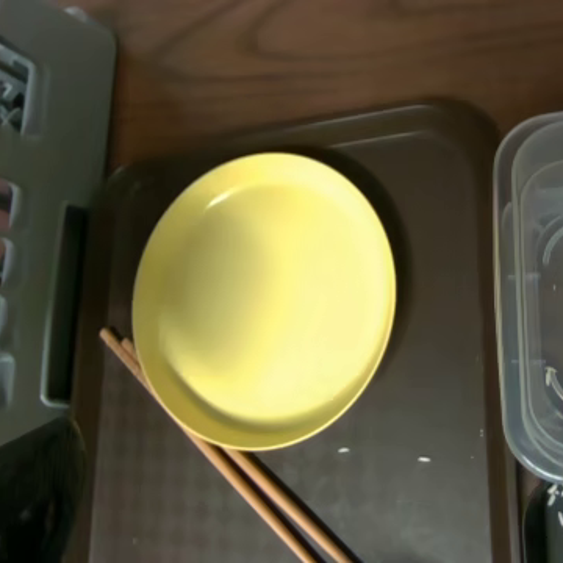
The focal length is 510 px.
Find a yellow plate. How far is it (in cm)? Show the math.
Position in the image: (265, 302)
Opposite edges: (264, 154), (264, 448)
Size in the image = 448 - 154 = 294 px
Real size ~ 18.6 cm
Depth = focal length * real size / size in the image = 510 * 18.6 / 294 = 32.3 cm
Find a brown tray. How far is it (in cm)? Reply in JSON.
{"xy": [412, 510], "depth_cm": 27.8}
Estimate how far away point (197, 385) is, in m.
0.340
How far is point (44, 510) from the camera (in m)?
0.084
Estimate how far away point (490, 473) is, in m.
0.265
